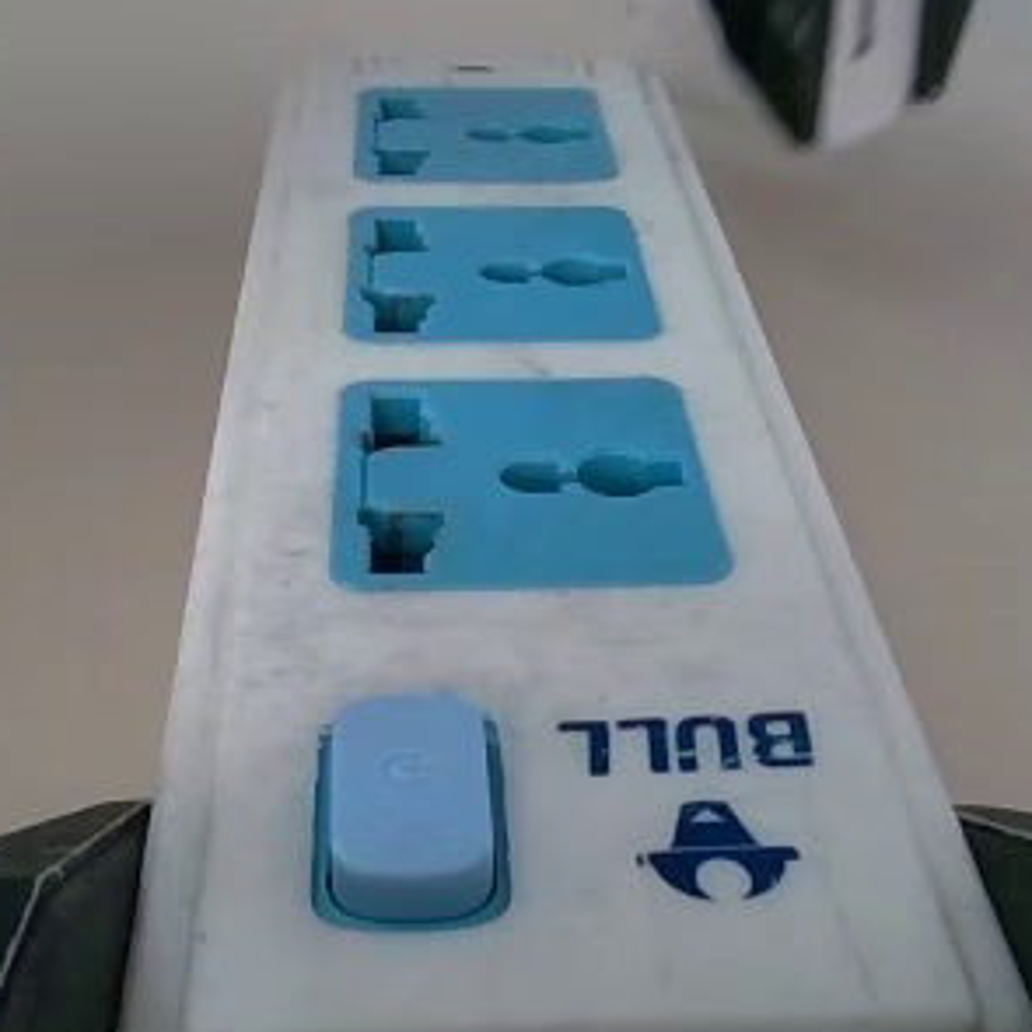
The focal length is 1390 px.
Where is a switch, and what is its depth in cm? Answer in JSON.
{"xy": [407, 841], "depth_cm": 8.2}
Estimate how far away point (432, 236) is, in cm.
14.9
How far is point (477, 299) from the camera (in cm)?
13.8
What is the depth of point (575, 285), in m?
0.148
